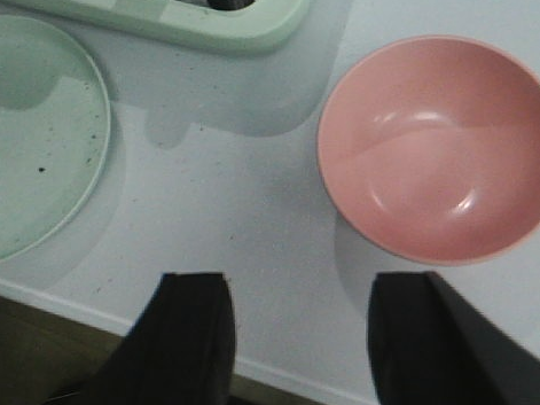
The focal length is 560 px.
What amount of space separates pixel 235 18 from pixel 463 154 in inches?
6.53

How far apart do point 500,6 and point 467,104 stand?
0.087 m

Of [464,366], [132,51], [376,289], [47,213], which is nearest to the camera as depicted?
[464,366]

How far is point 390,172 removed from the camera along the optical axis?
35.8 centimetres

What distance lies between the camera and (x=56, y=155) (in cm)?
39.4

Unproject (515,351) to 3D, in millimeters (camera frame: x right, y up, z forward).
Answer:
(36, -22, 83)

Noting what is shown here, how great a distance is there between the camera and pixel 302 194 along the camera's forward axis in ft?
1.225

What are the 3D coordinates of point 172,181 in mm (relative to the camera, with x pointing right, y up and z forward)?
(-66, 14, 385)

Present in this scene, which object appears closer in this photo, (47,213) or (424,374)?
(424,374)

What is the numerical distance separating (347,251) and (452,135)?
0.100m

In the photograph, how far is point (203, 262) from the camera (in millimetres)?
370

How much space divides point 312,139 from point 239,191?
0.061 m

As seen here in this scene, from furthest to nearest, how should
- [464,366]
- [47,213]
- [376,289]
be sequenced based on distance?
[47,213] > [376,289] > [464,366]

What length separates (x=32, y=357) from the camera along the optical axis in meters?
1.213

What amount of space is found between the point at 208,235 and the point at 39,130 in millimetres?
143

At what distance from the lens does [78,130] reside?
397 mm

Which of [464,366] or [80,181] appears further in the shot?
[80,181]

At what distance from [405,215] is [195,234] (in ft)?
0.447

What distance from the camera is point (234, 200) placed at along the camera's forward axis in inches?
14.85

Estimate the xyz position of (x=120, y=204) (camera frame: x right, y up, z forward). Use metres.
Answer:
(-0.100, -0.001, 0.386)

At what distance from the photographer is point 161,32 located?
0.359 meters

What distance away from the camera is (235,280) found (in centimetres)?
36.5

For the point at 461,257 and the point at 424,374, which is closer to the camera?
the point at 424,374
